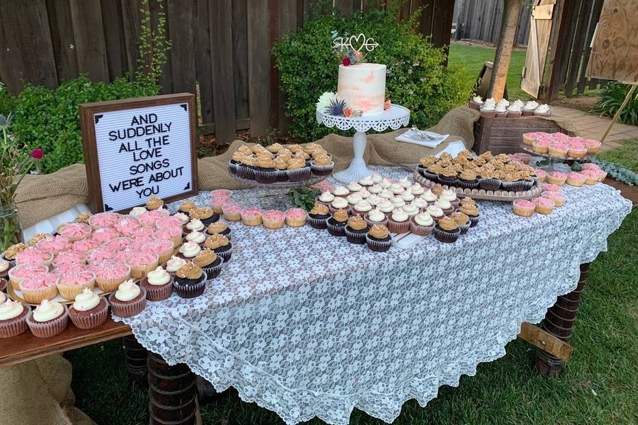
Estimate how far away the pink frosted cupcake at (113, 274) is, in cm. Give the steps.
Opposite edges: (90, 268), (130, 268)
Real size ≈ 11.0 cm
Apparent size = 130 - 90 = 40 px
Focal length ≈ 500 px
Distance = focal length * real size / apparent size = 500 * 11.0 / 40 = 137.5 cm
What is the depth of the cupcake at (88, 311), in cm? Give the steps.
Opposite edges: (87, 288), (87, 329)
Real size ≈ 10.5 cm
Apparent size = 329 - 288 = 41 px
Distance = focal length * real size / apparent size = 500 * 10.5 / 41 = 128.0 cm
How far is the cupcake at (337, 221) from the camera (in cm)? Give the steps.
Opposite edges: (338, 209), (338, 236)
Real size ≈ 10.0 cm
Apparent size = 236 - 209 = 27 px
Distance = focal length * real size / apparent size = 500 * 10.0 / 27 = 185.2 cm
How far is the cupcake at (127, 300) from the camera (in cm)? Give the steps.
Opposite edges: (130, 279), (130, 317)
Real size ≈ 10.2 cm
Apparent size = 317 - 279 = 38 px
Distance = focal length * real size / apparent size = 500 * 10.2 / 38 = 134.2 cm
